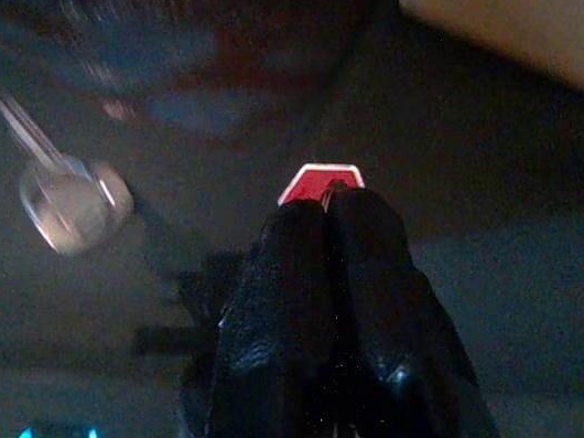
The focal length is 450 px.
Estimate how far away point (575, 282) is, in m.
0.157
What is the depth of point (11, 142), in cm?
14.3
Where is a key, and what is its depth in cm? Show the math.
Location: (64, 200)
Endpoints: (9, 127), (109, 238)
Span in pixels = √((109 − 9)² + (238 − 127)²) = 149 px
Actual span ≈ 4.9 cm
Distance = focal length × actual span / span in pixels = 450 × 4.9 / 149 = 14.8 cm
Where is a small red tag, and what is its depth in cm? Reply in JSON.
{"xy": [321, 180], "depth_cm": 12.0}
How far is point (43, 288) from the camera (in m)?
0.136
